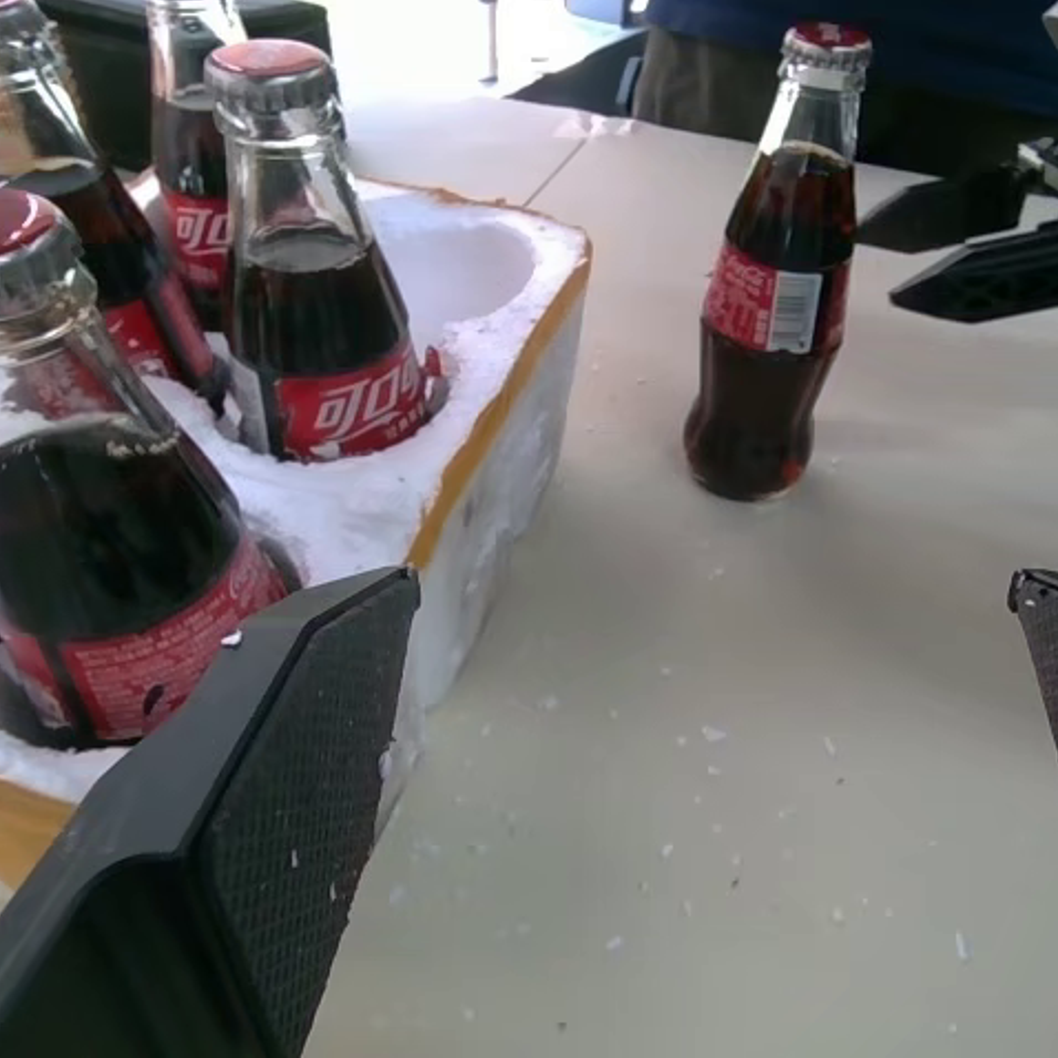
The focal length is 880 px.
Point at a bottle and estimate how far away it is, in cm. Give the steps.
Location: (773, 315)
Endpoints: (721, 252), (848, 272)
Span in pixels = √((848 - 721)² + (272 - 252)²) = 129 px
True span ≈ 4.6 cm
Depth = focal length · true span / span in pixels = 880 · 4.6 / 129 = 31.4 cm
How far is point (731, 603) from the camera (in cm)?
33.2
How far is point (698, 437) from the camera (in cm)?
36.8
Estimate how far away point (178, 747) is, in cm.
6.4
